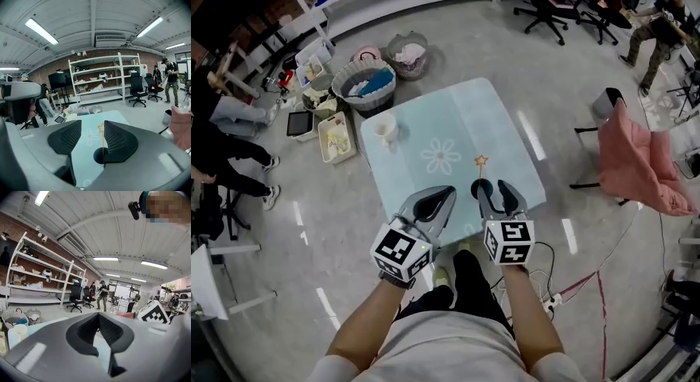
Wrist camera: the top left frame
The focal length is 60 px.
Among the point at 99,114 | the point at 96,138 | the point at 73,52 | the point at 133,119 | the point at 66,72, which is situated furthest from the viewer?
the point at 66,72

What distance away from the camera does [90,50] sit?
2.21 metres

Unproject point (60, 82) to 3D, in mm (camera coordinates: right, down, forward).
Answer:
(-1527, -565, 2175)

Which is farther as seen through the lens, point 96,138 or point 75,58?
point 75,58

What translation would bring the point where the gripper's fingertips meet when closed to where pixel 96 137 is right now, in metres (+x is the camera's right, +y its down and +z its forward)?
(0.024, 0.259, 0.250)

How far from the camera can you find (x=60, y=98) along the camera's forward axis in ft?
8.98

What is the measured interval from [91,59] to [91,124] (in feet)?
7.06

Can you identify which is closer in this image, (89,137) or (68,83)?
(89,137)

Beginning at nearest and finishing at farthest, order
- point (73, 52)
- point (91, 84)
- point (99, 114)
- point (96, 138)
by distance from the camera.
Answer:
point (96, 138), point (99, 114), point (73, 52), point (91, 84)

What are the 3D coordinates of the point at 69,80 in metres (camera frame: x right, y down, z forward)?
(-1.089, -0.623, 2.183)

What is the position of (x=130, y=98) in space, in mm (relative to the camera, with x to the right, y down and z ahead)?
(1600, 115, 2377)

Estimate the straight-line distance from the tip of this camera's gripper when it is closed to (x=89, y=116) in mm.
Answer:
557

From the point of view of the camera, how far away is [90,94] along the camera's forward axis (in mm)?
2779

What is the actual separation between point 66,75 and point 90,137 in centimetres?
240.7

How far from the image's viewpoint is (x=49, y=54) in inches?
71.01

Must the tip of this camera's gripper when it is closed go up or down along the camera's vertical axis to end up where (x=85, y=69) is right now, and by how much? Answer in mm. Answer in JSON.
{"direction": "up", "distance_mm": 1000}

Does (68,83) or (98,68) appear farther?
(68,83)

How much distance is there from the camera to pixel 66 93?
2.49 metres

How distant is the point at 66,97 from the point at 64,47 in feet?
8.14

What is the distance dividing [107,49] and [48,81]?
3.56 meters

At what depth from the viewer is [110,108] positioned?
1.94m

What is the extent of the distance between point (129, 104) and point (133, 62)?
7.048ft

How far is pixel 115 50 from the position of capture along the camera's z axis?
2.29 m

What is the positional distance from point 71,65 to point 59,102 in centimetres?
201.9

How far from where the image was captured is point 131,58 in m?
2.16

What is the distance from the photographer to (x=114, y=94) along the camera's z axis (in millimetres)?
2667

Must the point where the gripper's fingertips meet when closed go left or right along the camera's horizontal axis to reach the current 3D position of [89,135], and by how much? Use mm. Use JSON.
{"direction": "left", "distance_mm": 33}
